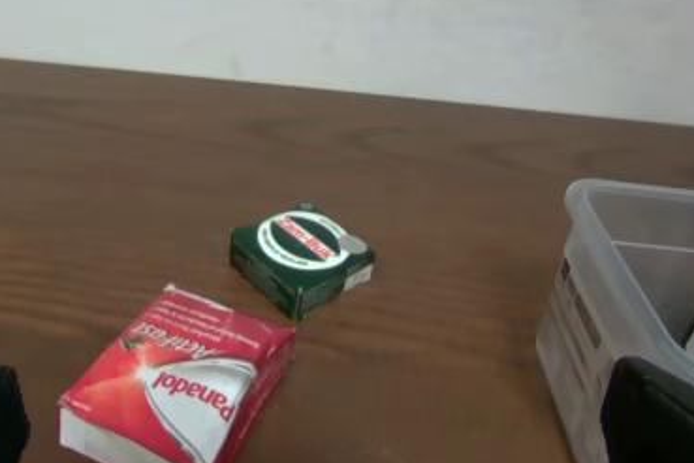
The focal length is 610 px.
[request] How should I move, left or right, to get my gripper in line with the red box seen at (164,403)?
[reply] Left
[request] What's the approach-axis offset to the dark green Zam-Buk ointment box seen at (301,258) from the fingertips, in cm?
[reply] 22.1 cm
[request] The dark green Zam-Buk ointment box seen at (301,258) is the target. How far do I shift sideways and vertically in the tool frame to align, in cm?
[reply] Right: 0.1 cm; down: 12.2 cm
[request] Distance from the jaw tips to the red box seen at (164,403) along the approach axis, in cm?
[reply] 11.0 cm
